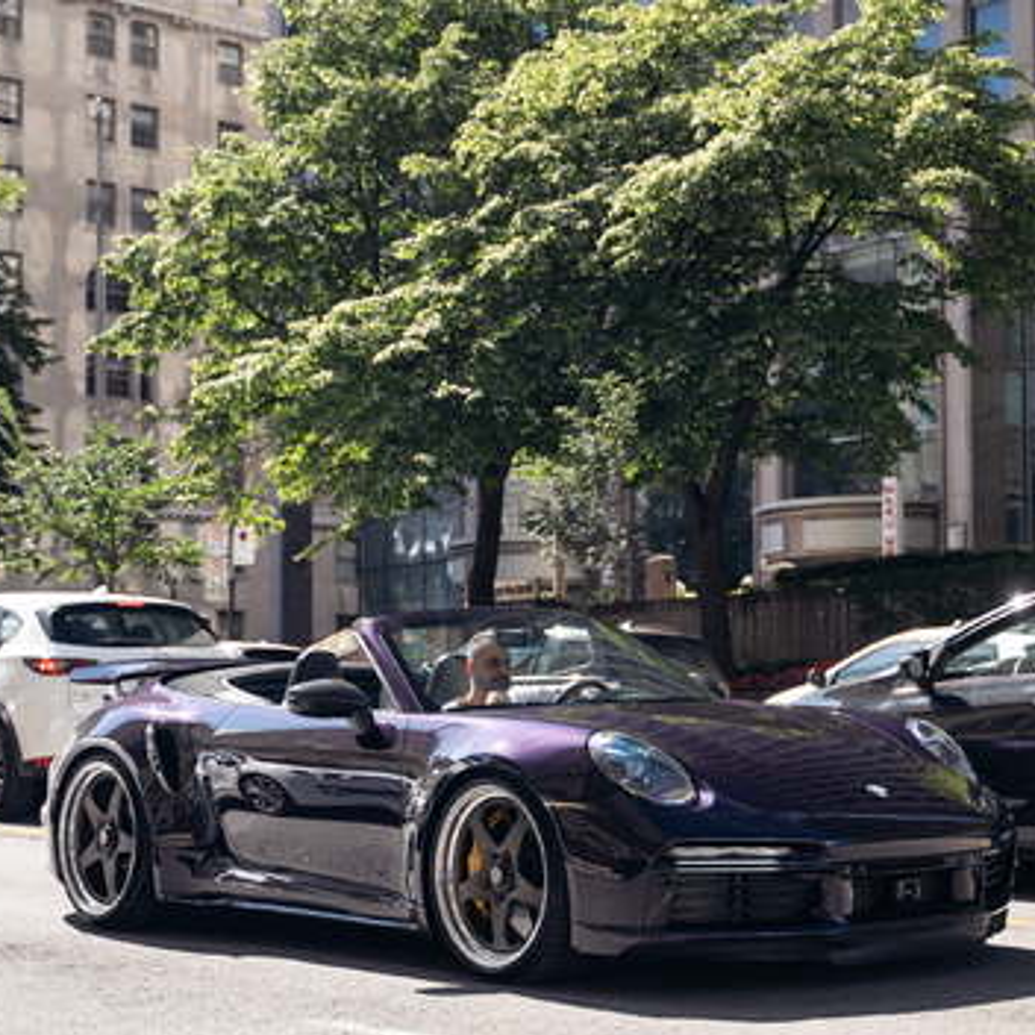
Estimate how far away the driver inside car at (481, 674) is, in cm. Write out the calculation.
Opposite edges: (479, 633), (479, 707)
Real size ≈ 29.0 cm
Apparent size = 707 − 633 = 74 px
Focal length ≈ 1870 px
Distance = focal length × real size ÷ apparent size = 1870 × 29.0 ÷ 74 = 732.8 cm
